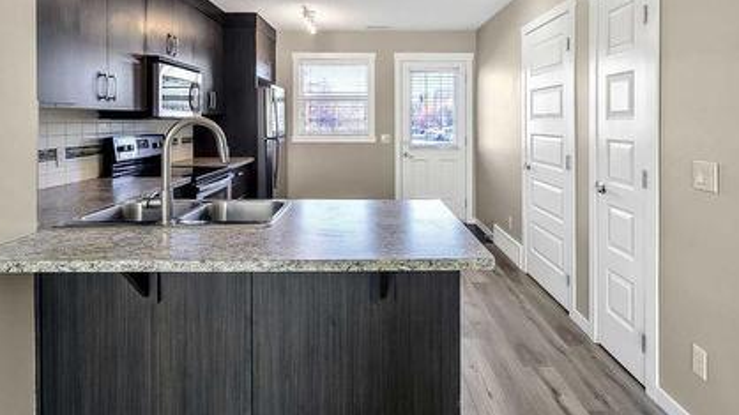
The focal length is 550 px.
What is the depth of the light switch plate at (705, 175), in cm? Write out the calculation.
Opposite edges: (706, 160), (706, 192)
Actual span ≈ 12.0 cm
Span in pixels = 192 - 160 = 32 px
Depth = focal length * actual span / span in pixels = 550 * 12.0 / 32 = 206.2 cm
